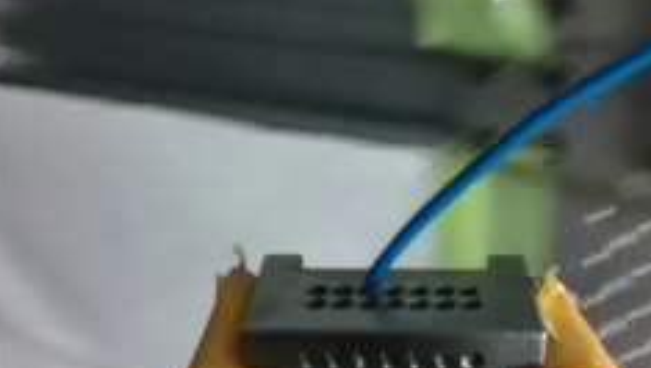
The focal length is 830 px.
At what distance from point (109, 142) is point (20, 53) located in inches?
2.78

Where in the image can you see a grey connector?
(394, 302)

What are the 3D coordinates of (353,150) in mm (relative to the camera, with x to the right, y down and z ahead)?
(13, -15, 380)

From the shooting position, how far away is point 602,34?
307 mm

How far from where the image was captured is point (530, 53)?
0.32 meters

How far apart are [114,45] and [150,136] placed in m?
0.05

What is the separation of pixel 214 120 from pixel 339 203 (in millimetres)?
77

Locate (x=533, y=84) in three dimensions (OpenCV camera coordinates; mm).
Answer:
(82, -40, 326)

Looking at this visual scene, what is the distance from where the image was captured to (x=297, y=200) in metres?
0.41

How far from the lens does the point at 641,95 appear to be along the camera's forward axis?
1.005 ft

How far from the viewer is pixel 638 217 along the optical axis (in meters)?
0.33

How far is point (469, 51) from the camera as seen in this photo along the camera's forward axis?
0.34 metres

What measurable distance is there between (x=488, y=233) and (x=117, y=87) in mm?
209

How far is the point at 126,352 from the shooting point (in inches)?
20.31

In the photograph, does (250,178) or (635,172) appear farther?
(250,178)

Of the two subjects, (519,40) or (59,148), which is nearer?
(519,40)

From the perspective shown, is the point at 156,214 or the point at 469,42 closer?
the point at 469,42

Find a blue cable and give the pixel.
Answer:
(621,65)

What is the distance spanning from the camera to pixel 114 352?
52.3cm
